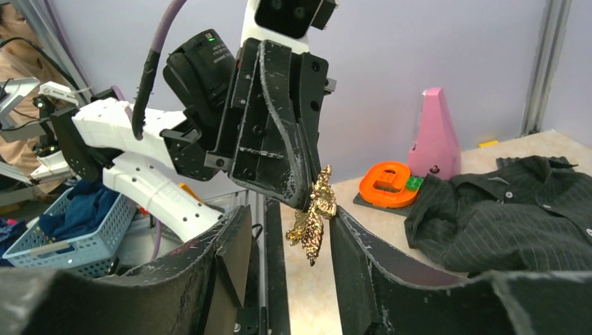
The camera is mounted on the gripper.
Q1. Which way must the small gold-coloured metal brooch at (305, 234) move to reach the cloth at (504, 219), left or right?
A1. Right

Q2. From the camera's point of view, does the cloth at (504, 219) need to move closer or farther to get to the small gold-coloured metal brooch at (305, 234)?
A2. Closer

